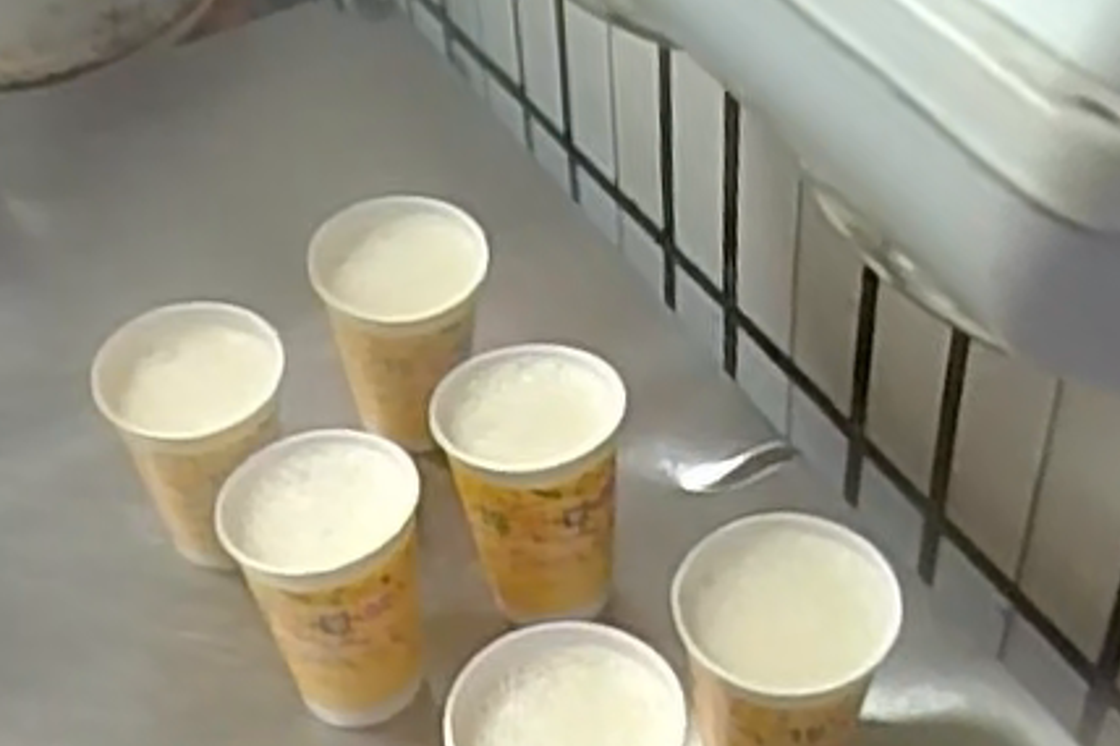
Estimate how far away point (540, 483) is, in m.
0.64
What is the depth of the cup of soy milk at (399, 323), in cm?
75.2
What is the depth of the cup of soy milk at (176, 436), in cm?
70.0
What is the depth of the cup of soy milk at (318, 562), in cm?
65.0
